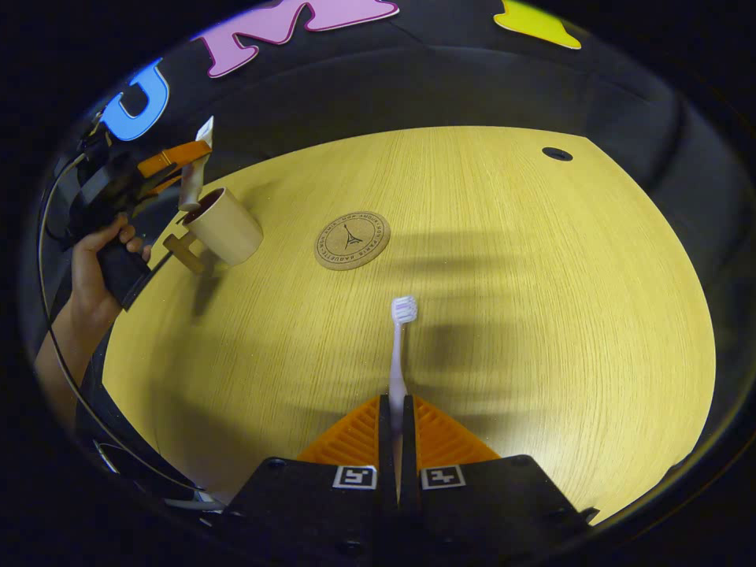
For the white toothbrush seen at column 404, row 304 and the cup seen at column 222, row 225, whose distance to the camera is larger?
The farther one is the cup.
